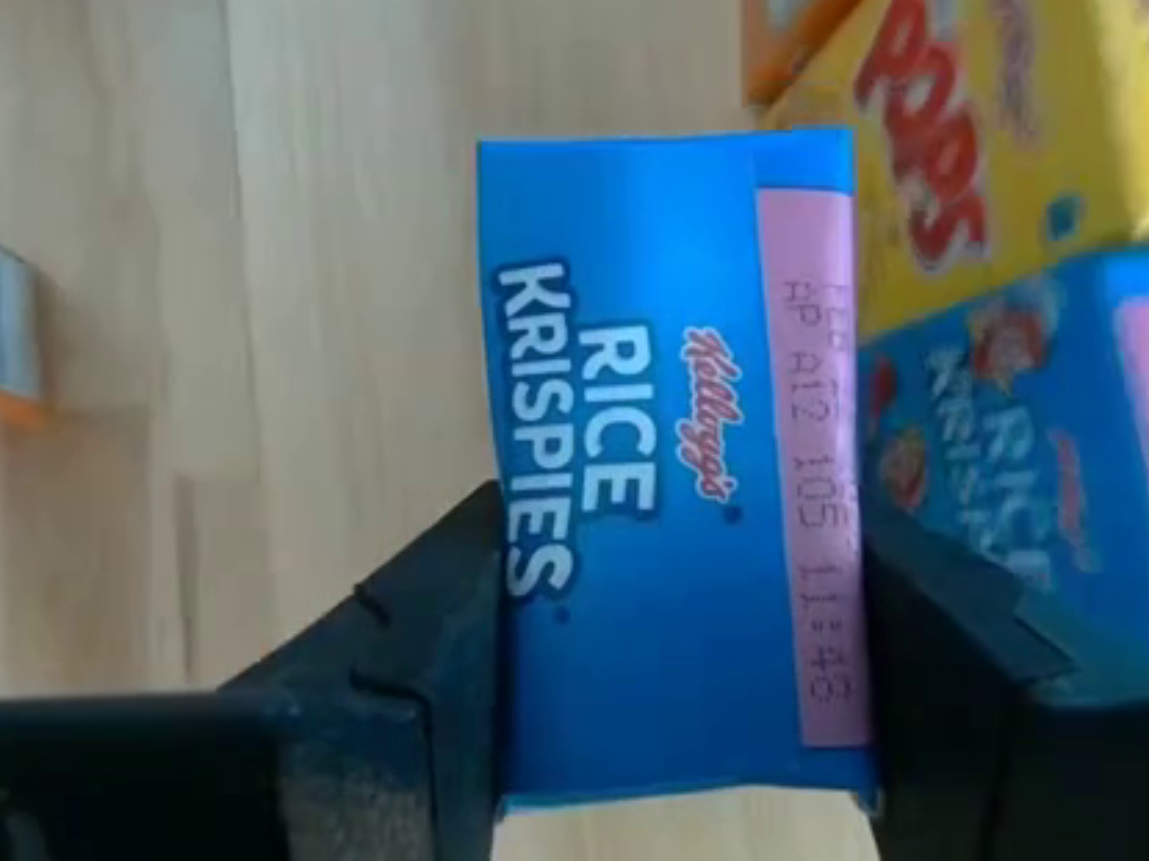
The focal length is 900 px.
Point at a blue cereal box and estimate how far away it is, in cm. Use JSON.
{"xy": [665, 247], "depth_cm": 9.1}
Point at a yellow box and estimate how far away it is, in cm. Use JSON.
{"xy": [1072, 70], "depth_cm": 13.4}
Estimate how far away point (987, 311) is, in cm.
15.5
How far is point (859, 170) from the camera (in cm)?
19.7
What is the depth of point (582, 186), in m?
0.09
